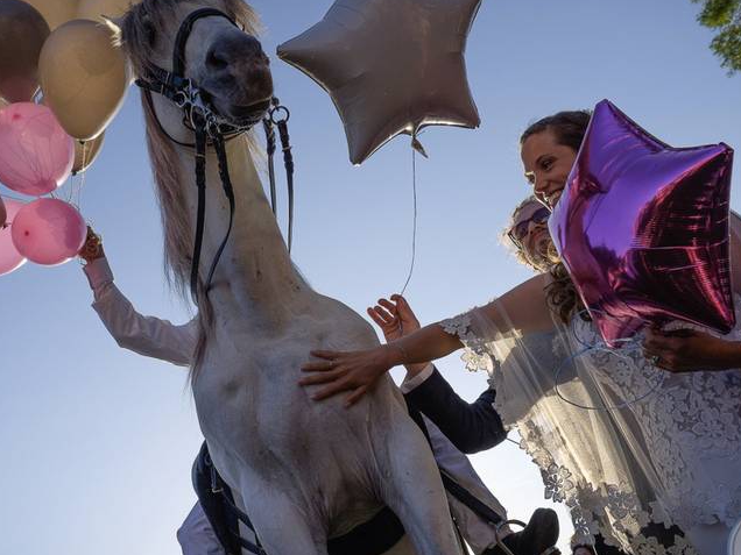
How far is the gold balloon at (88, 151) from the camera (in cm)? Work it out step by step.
Opposite edges: (104, 133), (72, 174)
Real span ≈ 27.9 cm
Span in pixels = sqrt((104 - 72)^2 + (174 - 133)^2) = 52 px
Focal length ≈ 700 px
Distance from the camera = focal length * real span / span in pixels = 700 * 27.9 / 52 = 375.6 cm
